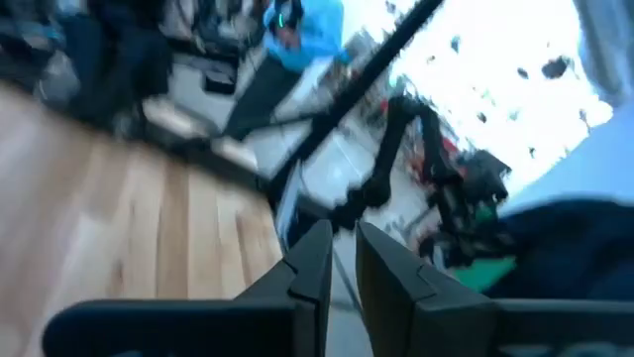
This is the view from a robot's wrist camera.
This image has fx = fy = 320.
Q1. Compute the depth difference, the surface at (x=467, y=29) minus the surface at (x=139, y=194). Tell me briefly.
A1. Around 3.367 m deeper.

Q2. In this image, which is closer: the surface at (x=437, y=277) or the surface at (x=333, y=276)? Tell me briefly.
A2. The closer one is the surface at (x=437, y=277).

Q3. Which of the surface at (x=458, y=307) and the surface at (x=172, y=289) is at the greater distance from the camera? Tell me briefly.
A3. My answer is the surface at (x=172, y=289).

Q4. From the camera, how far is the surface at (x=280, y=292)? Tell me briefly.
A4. Roughly 0.060 m from the viewpoint.

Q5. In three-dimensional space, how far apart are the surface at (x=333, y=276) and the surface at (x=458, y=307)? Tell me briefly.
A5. Roughly 2.469 m.

